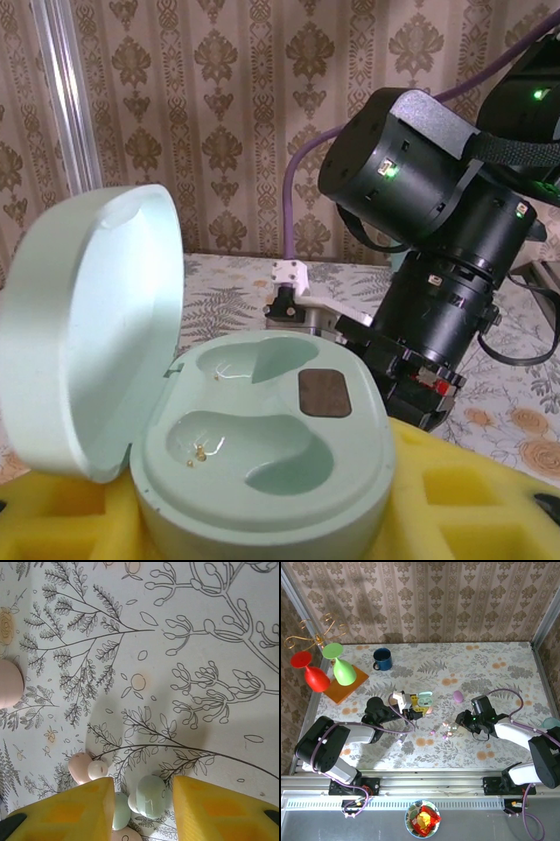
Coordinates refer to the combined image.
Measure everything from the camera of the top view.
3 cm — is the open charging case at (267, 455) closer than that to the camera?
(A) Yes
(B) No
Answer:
(B) No
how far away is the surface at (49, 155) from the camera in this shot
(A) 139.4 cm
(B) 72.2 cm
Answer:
(B) 72.2 cm
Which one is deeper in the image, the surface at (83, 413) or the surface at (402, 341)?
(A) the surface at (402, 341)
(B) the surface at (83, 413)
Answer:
(A) the surface at (402, 341)
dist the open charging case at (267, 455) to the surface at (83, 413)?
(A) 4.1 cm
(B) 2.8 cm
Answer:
(B) 2.8 cm
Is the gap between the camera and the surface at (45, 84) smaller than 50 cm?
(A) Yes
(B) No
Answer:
(B) No
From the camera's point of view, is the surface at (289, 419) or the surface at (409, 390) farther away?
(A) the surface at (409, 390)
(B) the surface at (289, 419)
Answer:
(A) the surface at (409, 390)
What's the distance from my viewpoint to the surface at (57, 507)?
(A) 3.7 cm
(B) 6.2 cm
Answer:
(B) 6.2 cm
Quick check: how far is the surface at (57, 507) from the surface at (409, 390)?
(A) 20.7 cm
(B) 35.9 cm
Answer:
(A) 20.7 cm
